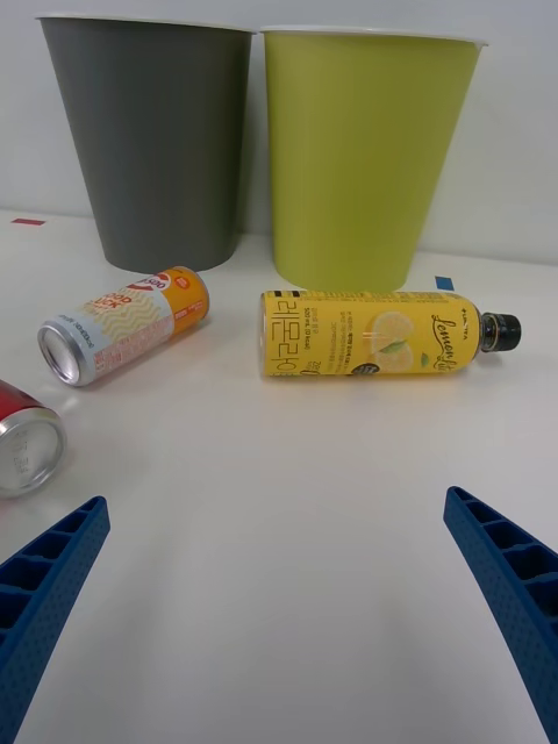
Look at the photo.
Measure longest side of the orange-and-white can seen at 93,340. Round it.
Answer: 14 cm
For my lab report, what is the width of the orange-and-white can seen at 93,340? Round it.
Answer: 5 cm
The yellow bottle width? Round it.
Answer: 6 cm
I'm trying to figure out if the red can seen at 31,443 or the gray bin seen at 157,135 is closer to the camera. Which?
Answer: the red can
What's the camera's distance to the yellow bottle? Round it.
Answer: 32 cm
